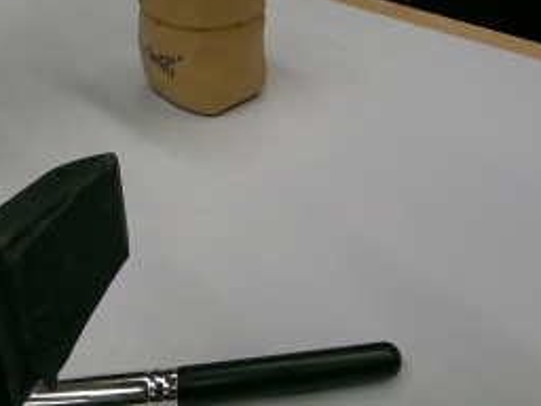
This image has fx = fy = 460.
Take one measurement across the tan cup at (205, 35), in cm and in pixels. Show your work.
Actual size: about 7.4 cm
Opposite edges: (140, 35), (263, 35)
Size in the image = 263 - 140 = 123 px
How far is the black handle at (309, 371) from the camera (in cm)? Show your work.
Actual size: about 7.2 cm
Opposite edges: (178, 387), (401, 360)
Size in the image = sqrt((401 - 178)^2 + (387 - 360)^2) = 225 px
Depth = focal length * actual size / size in the image = 460 * 7.2 / 225 = 14.7 cm
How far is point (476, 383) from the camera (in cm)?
15.7
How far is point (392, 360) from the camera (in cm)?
15.1
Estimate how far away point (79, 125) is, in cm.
27.4
